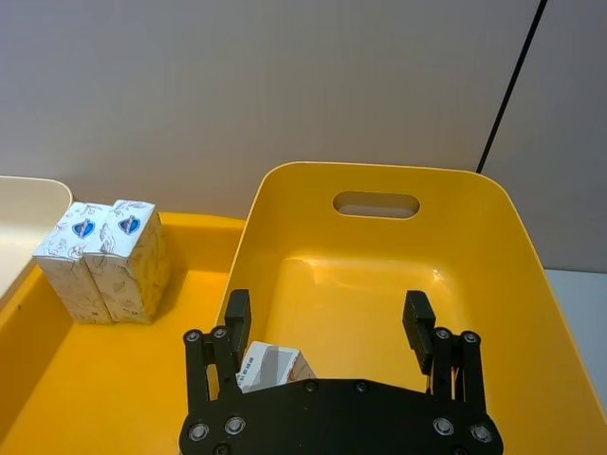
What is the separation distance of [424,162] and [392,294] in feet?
0.443

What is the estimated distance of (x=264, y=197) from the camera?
0.315 m

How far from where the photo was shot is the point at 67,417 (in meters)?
0.289

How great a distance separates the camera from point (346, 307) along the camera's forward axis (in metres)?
0.363

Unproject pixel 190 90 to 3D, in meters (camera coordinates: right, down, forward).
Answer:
(-0.091, -0.108, 0.293)

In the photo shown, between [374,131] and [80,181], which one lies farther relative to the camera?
[80,181]

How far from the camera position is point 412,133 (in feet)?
0.985

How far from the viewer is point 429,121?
0.292 meters

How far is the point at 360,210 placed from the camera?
1.198 ft

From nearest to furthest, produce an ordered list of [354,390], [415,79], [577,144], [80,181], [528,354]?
1. [354,390]
2. [528,354]
3. [415,79]
4. [577,144]
5. [80,181]

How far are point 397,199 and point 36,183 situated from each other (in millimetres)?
363

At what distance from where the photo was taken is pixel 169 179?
0.363 metres

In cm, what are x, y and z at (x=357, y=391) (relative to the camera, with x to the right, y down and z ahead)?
(1.6, 5.2, 11.6)

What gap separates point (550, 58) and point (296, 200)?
0.724 ft

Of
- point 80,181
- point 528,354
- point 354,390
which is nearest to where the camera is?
point 354,390

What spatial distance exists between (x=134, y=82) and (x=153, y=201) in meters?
0.131

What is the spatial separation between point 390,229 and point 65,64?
31.2cm

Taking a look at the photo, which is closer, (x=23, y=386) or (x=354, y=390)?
(x=354, y=390)

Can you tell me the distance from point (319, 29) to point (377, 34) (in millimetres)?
39

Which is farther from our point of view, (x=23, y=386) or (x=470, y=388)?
(x=23, y=386)

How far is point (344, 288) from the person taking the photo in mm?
377

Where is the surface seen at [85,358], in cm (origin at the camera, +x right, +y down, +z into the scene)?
(-19.1, 11.4, 32.1)

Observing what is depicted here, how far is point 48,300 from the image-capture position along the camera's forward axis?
31.0 cm
